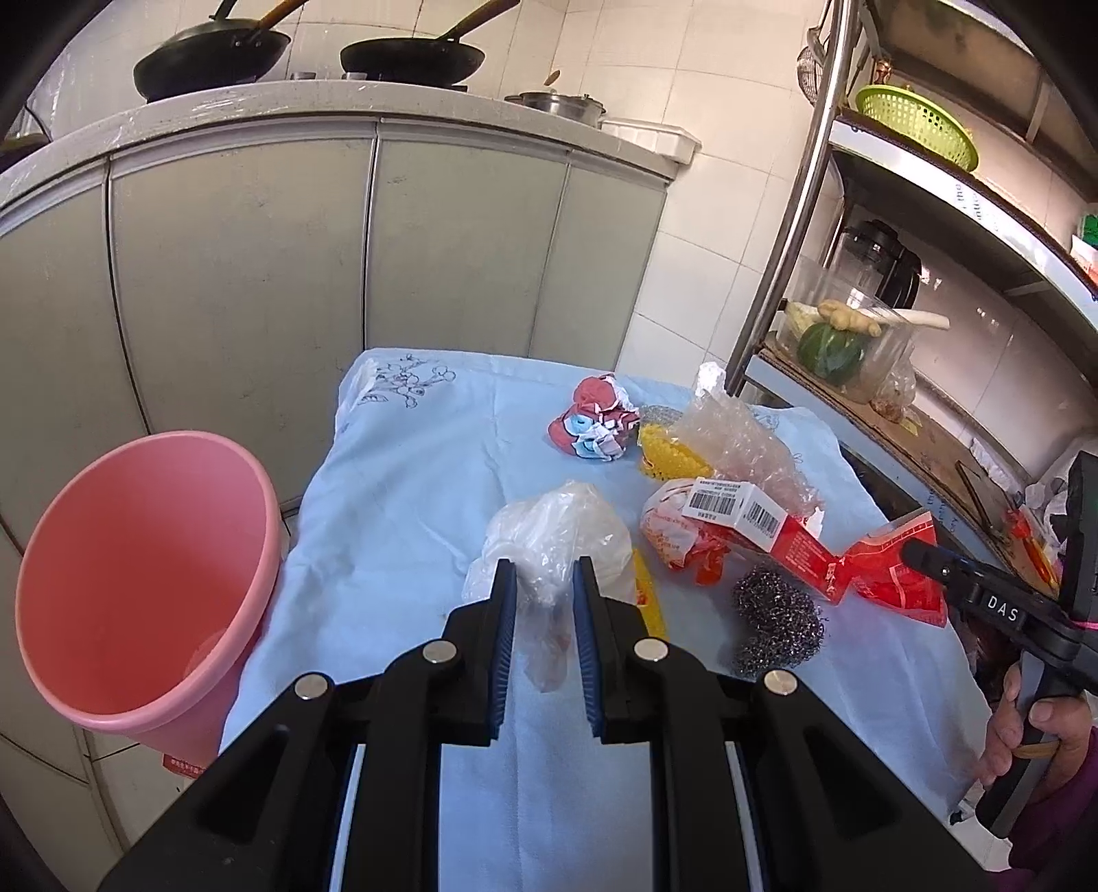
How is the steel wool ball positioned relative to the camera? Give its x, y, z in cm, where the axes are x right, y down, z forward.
(12.4, 8.3, 18.9)

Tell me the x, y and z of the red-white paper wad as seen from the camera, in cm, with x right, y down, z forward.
(3.3, -3.3, 29.6)

